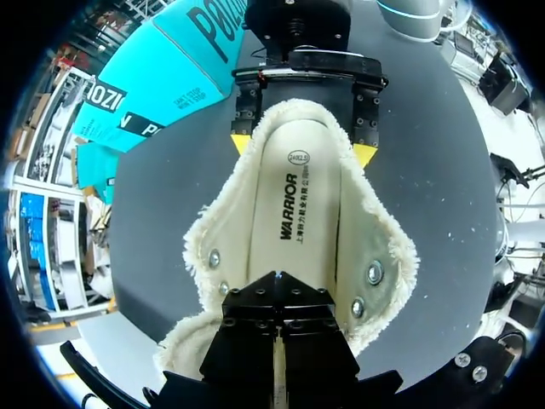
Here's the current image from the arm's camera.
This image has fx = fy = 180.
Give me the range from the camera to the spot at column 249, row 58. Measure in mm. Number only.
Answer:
203
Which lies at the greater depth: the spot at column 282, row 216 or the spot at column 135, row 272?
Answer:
spot at column 135, row 272
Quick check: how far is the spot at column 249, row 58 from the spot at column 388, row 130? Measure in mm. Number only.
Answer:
227
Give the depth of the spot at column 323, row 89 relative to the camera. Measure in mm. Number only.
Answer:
165
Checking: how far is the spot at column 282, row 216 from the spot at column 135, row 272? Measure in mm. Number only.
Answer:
287
